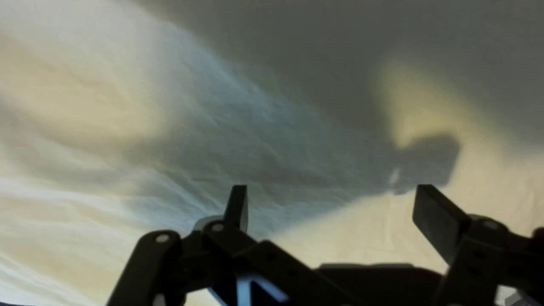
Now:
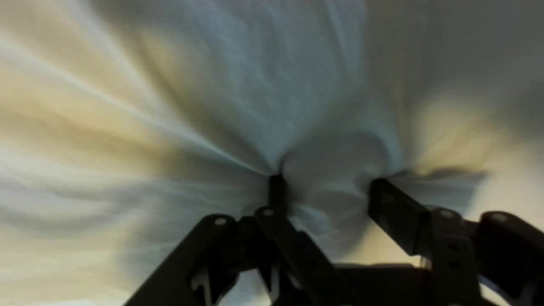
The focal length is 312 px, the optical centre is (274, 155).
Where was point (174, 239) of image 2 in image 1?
[176, 188]
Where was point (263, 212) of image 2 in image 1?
on the gripper
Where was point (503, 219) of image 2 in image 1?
on the gripper
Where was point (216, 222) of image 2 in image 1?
on the gripper
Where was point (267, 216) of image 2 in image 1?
on the gripper
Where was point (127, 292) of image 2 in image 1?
[138, 227]
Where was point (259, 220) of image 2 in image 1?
on the gripper
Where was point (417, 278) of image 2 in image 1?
on the gripper
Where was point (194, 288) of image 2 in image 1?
on the gripper
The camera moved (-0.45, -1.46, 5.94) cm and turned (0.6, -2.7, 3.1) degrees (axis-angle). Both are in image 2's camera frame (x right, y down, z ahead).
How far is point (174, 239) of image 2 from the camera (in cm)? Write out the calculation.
In image 1: (176, 188)
Lens distortion: small
With the camera's turn undone = (176, 188) rotated by (-0.6, 2.7, -3.1) degrees = (194, 196)
Disparity in y = 196 - 239 = -43 px
Pixels from centre = 196 - 155 = 41 px
Depth = (focal length * move down - pixels from centre * move ahead) / disparity = (312 * (-1.46) - 41 * 5.94) / (-43) = (-455.52 - 243.54) / (-43) = -699.06 / (-43) = 16.3 cm
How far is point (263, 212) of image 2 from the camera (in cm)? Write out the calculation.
In image 1: it moves with the camera, so can't triangulate
Estimated depth ≈ 12.5 cm
